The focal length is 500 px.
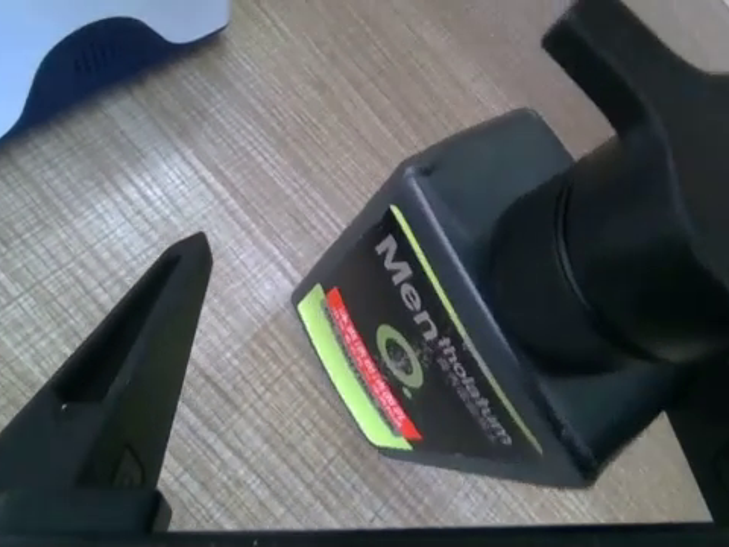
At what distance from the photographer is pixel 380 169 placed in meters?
0.189

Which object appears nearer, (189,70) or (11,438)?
(11,438)

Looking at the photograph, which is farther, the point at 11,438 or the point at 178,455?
the point at 178,455

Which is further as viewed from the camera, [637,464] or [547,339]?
[637,464]

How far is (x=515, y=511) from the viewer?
172 mm

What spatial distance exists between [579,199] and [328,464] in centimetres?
12.3

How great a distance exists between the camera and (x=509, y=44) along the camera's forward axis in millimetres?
226

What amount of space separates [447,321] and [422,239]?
1.5 centimetres

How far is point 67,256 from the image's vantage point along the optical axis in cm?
14.8

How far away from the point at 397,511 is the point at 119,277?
0.372ft

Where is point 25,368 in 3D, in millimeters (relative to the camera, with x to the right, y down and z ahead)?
(-94, 26, 138)

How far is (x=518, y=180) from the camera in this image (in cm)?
8.3

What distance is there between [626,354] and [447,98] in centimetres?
16.3

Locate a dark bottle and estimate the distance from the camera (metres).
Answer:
(488, 350), 0.081 metres

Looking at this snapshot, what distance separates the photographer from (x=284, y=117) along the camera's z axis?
0.596ft

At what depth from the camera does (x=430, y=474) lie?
16.6cm

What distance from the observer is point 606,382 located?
3.15 inches

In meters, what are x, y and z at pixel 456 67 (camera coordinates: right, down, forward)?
(0.040, -0.088, 0.213)
